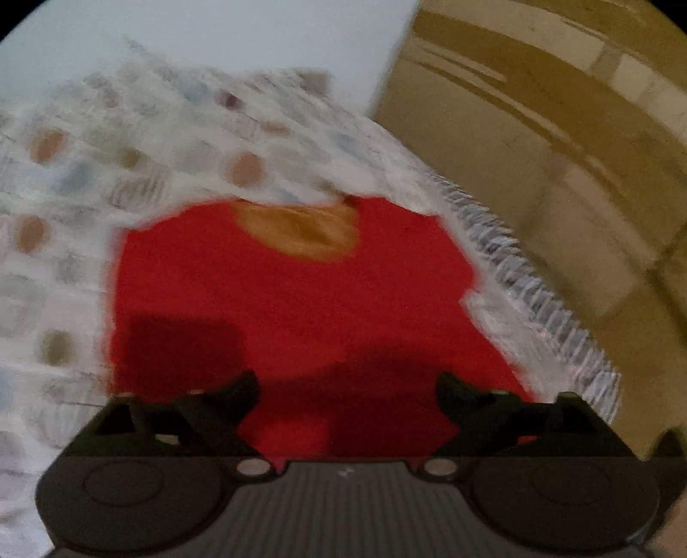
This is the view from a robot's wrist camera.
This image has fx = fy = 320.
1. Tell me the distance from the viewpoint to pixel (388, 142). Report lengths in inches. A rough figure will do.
26 inches
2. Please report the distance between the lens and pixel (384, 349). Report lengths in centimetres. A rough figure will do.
31 centimetres
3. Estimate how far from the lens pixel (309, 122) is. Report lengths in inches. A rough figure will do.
21 inches
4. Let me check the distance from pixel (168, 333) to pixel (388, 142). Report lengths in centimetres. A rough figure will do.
61 centimetres
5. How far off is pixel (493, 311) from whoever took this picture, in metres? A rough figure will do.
0.45 metres
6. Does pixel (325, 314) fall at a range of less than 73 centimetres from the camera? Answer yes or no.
yes
